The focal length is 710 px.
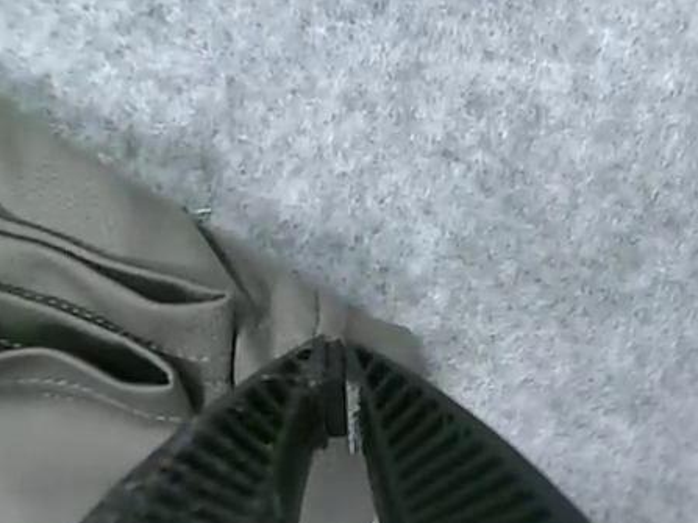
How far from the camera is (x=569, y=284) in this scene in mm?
157

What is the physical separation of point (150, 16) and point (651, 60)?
10.3 centimetres

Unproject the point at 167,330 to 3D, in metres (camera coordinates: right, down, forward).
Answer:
(-0.037, 0.014, 0.146)

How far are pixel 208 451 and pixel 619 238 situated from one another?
101 millimetres

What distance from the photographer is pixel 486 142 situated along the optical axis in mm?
150

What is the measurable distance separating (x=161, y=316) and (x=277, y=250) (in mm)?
28

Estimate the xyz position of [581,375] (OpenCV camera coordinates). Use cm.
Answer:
(5.4, 2.6, 16.2)

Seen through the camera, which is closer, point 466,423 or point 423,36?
point 466,423

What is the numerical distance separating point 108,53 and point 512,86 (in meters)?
0.083

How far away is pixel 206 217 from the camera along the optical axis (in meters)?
0.154

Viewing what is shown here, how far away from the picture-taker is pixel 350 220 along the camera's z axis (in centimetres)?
15.4

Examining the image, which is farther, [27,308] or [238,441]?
[27,308]

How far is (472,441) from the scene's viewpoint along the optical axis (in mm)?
103

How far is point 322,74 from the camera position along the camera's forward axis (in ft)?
0.482

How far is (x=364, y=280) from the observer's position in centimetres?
15.7

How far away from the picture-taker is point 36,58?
5.77 inches

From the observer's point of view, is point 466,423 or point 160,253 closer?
point 466,423
